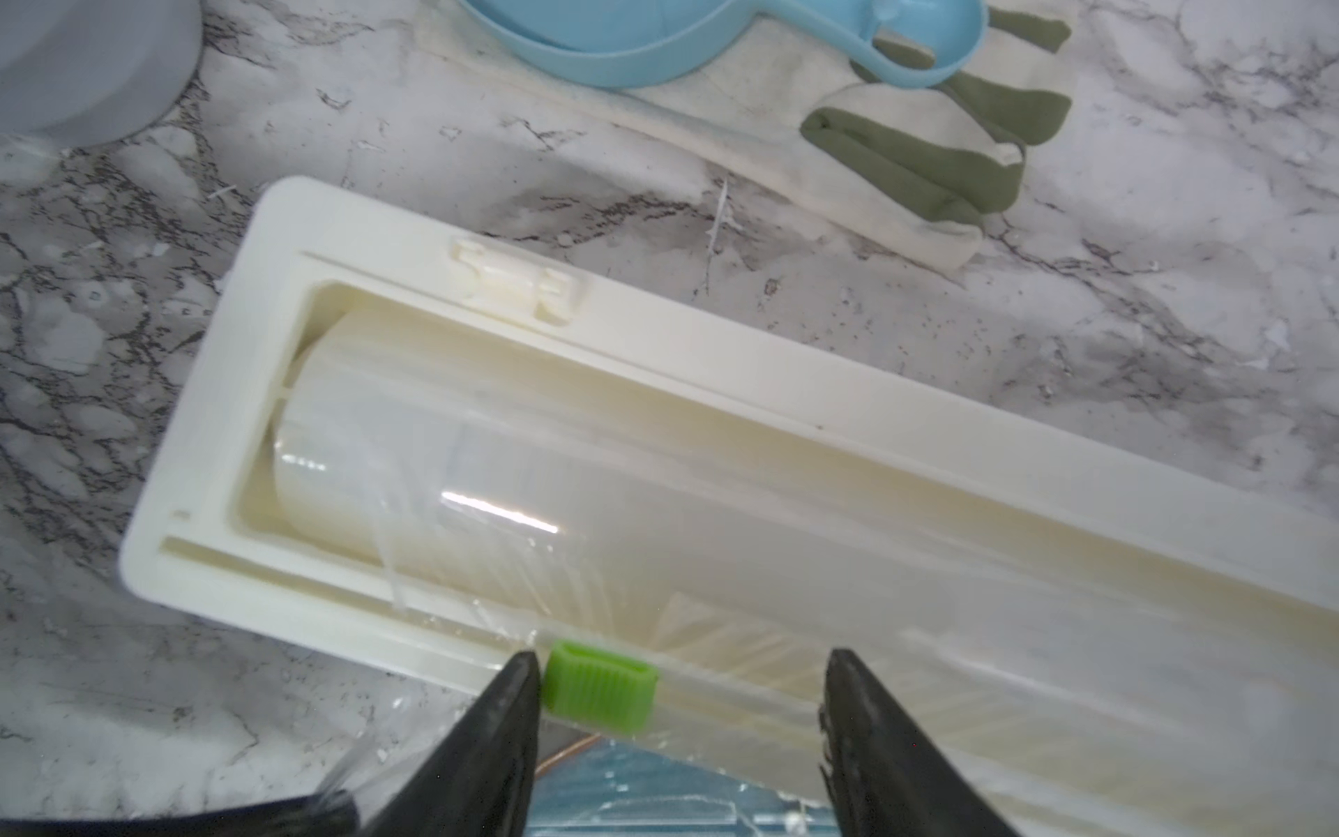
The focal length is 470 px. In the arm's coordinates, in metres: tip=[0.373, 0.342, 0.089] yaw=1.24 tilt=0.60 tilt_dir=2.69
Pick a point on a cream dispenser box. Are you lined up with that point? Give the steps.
Cream dispenser box: pixel (651, 375)
Where the gripper would land, going straight down: (657, 592)
Offset right in the picture: about -0.006 m
Offset up in the picture: about 0.060 m
Picture right, in the arm's axes = (cos(yaw), sin(yaw)) = (cos(1.24), sin(1.24)) = (0.325, 0.946)
Picture up, in the arm's axes = (-sin(yaw), cos(yaw)) = (-0.946, 0.325)
Move = offset right * picture right + offset up * picture up = -0.006 * (0.325, 0.946) + 0.060 * (-0.946, 0.325) = (-0.059, 0.014) m
Target = tip + move = (0.373, 0.342) + (-0.059, 0.014) = (0.314, 0.356) m
Distance to move = sqrt((-0.059)^2 + 0.014^2) = 0.061 m
Lined up (within 0.02 m)? 0.061 >= 0.02, so no
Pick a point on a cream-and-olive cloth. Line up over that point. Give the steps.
Cream-and-olive cloth: pixel (933, 146)
Where the gripper would land, going straight down: (657, 592)
Offset right in the picture: about 0.107 m
Offset up in the picture: about 0.163 m
Picture right, in the arm's axes = (cos(yaw), sin(yaw)) = (cos(1.24), sin(1.24)) = (0.325, 0.946)
Picture up, in the arm's axes = (-sin(yaw), cos(yaw)) = (-0.946, 0.325)
Move = offset right * picture right + offset up * picture up = 0.107 * (0.325, 0.946) + 0.163 * (-0.946, 0.325) = (-0.119, 0.154) m
Target = tip + move = (0.373, 0.342) + (-0.119, 0.154) = (0.254, 0.496) m
Distance to move = sqrt((-0.119)^2 + 0.154^2) = 0.195 m
Lined up before the move (within 0.02 m)? 0.195 >= 0.02, so no
